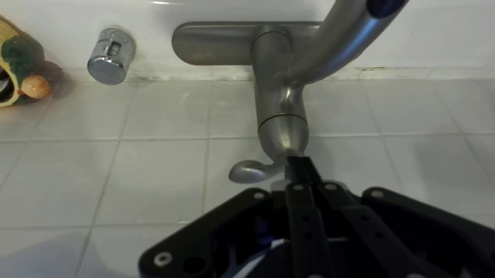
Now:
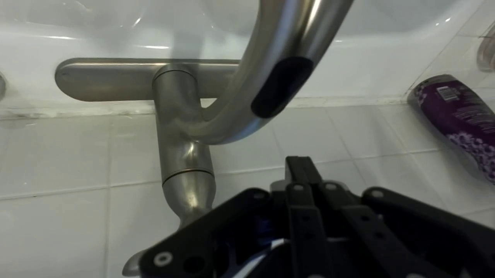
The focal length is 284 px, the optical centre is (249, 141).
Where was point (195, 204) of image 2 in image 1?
[289, 145]
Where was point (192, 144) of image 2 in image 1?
[288, 89]
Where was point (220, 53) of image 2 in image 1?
[317, 15]
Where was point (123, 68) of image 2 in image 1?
[227, 31]
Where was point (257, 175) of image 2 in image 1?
[346, 141]
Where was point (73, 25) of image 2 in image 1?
out of view
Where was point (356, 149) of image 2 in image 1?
[469, 124]
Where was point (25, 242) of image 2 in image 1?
[143, 173]
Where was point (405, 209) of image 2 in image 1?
on the gripper
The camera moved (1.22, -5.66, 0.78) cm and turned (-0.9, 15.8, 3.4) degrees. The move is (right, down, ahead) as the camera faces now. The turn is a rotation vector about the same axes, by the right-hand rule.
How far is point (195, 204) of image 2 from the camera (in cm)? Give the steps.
Same point in image 1: (289, 145)
Lens distortion: small
Without the rotation = (289, 145) rotated by (0.9, -15.8, -3.4) degrees = (210, 140)
Disparity in y = 140 − 204 = -64 px
Pixels from centre = 140 − 141 = -1 px
Depth = (focal length × move down − pixels from centre × move ahead) / disparity = (284 × (-5.66) − (-1) × 0.78) / (-64) = (-1607.44 − (-0.78)) / (-64) = -1606.66 / (-64) = 25.1 cm
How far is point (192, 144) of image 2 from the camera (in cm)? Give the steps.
Same point in image 1: (288, 89)
Lens distortion: small
Without the rotation = (288, 89) rotated by (0.9, -15.8, -3.4) degrees = (206, 84)
Disparity in y = 84 − 144 = -60 px
Pixels from centre = 84 − 141 = -57 px
Depth = (focal length × move down − pixels from centre × move ahead) / disparity = (284 × (-5.66) − (-57) × 0.78) / (-60) = (-1607.44 − (-44.46)) / (-60) = -1562.98 / (-60) = 26.0 cm
